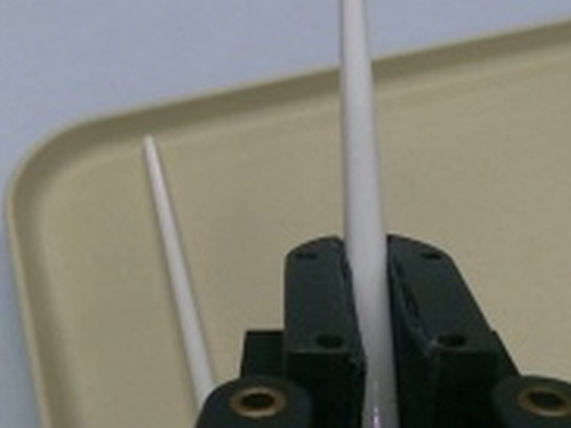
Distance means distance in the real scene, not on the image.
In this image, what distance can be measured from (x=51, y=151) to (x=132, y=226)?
3.8 centimetres

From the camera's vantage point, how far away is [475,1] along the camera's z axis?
30.9cm

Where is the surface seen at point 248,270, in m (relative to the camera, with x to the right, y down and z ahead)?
(-0.011, 0.017, 0.207)

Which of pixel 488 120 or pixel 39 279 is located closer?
pixel 39 279

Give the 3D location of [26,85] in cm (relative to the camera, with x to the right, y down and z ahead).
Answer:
(-9.8, -4.8, 26.0)

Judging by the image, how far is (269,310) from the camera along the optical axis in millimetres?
198

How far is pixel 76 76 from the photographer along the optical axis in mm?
265

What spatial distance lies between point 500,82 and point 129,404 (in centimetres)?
18.8

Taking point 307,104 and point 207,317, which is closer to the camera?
point 207,317

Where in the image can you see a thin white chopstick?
(357, 164)

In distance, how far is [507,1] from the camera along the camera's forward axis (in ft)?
1.02

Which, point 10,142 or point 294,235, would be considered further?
point 10,142

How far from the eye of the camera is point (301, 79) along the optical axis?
0.25 meters

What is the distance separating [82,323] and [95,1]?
0.16m

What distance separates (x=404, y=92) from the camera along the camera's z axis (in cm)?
26.4

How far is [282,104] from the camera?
25.2 cm

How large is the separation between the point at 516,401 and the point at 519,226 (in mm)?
165

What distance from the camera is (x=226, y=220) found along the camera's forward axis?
219mm
